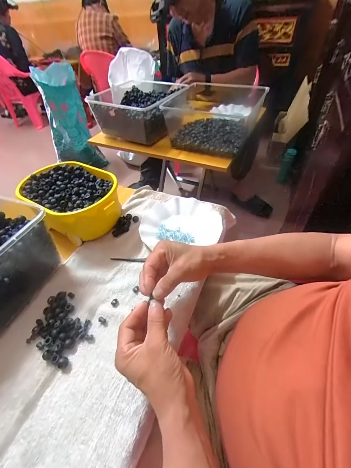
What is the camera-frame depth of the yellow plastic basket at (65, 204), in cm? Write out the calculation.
Edges: (16, 197), (118, 197)
Real size parallel to the image plane ≈ 23.9 cm
Size in the image = 118 − 16 = 102 px
Focal length ≈ 220 px
Distance from the camera = focal length × real size / size in the image = 220 × 23.9 / 102 = 51.5 cm
